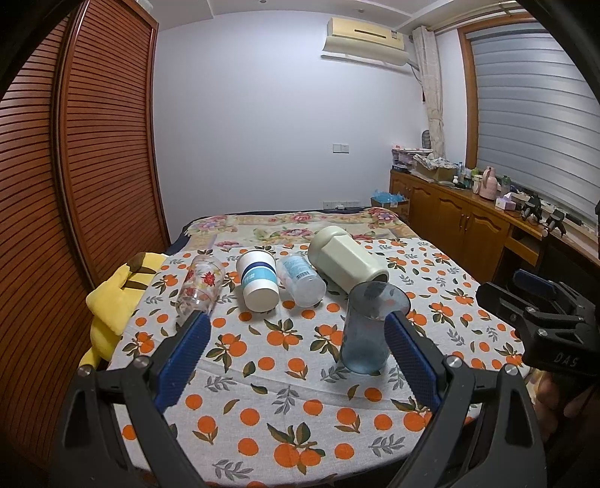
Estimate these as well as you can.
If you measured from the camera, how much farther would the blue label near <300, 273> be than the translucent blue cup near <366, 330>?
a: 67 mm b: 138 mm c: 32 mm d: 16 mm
b
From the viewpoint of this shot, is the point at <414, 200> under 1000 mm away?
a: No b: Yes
a
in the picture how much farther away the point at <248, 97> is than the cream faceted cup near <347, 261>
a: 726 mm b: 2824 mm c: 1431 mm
c
